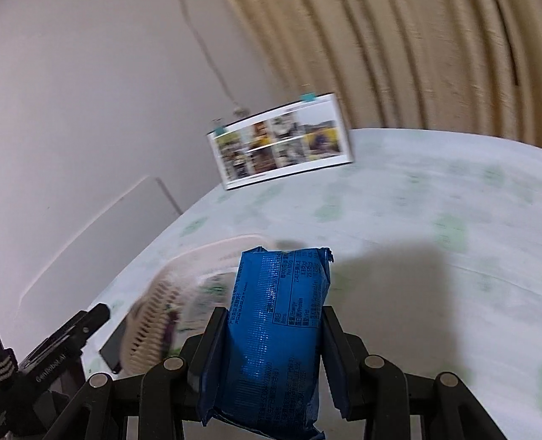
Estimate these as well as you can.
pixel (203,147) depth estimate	104.5 cm
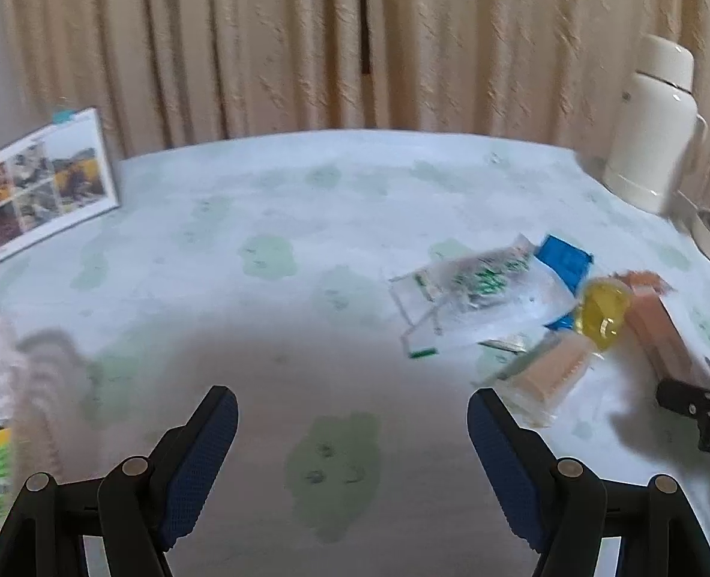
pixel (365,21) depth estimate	69.8 cm
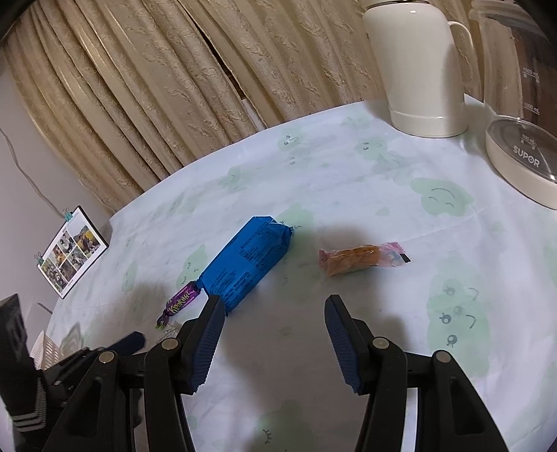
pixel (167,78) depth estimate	66.9 cm
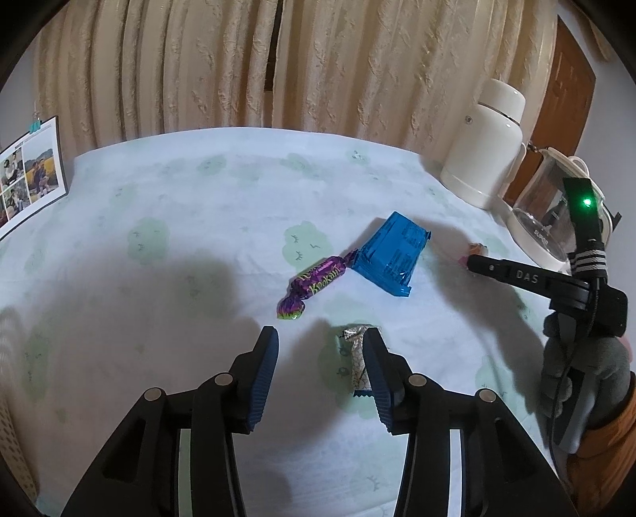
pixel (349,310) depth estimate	17.4 cm
